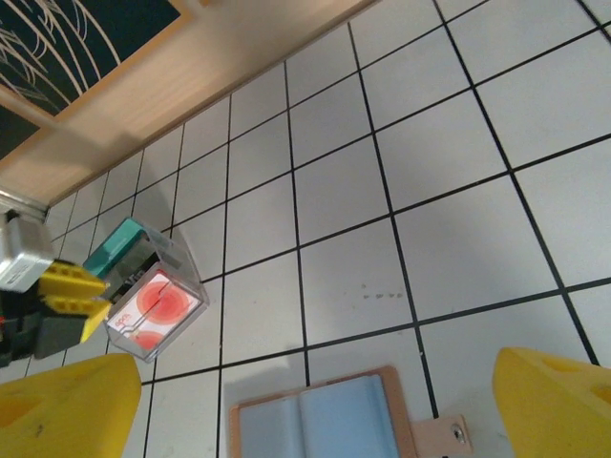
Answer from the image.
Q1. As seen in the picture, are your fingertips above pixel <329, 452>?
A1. Yes

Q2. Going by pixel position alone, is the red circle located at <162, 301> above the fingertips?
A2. Yes

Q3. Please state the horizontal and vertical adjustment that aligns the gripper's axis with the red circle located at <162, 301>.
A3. Left: 15.6 cm, down: 17.3 cm

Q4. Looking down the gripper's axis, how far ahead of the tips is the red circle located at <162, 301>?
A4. Roughly 25.9 cm

